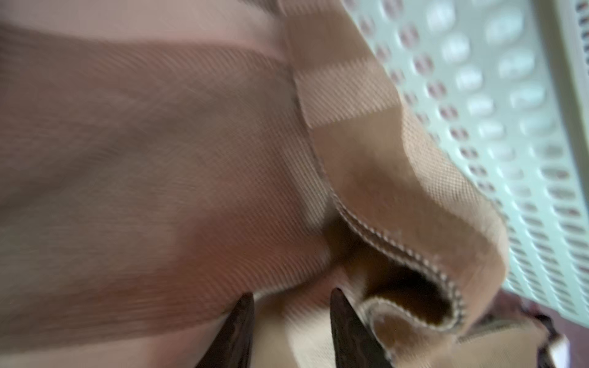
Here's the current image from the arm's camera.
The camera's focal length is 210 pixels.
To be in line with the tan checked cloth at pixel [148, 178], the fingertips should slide 60 millimeters to the left.
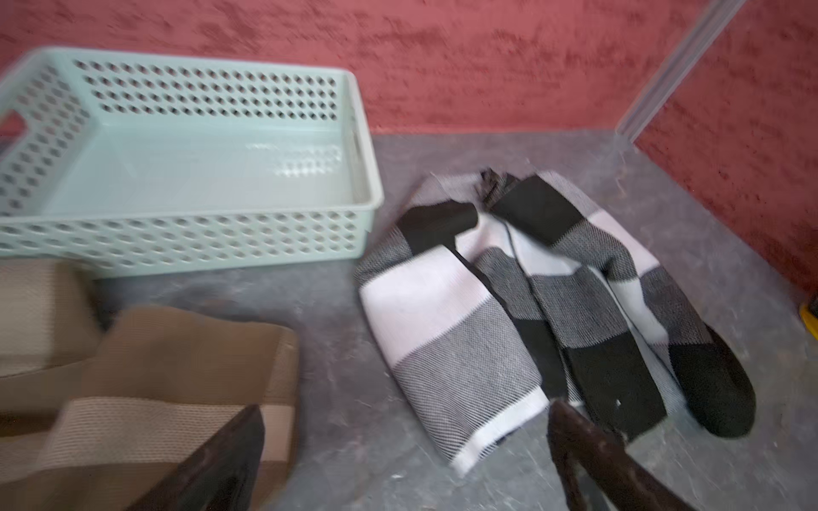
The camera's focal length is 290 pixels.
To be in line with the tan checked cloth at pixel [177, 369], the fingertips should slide 153 millimeters to the left.
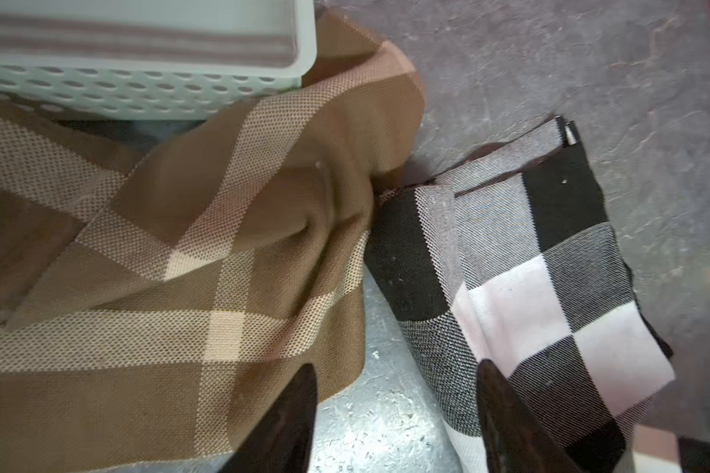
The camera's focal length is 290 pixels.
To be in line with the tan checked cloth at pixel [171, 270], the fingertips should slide 141 millimeters to the left.
